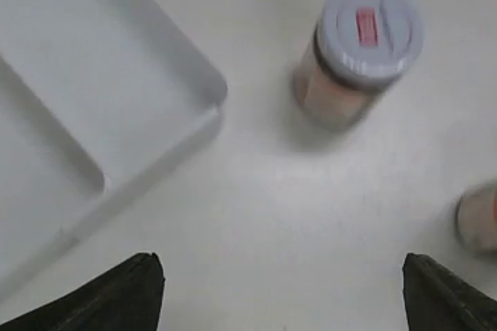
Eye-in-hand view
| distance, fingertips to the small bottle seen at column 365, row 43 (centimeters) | 19.5 |
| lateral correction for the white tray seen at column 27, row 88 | left |
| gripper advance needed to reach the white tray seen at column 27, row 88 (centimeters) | 20.4 |
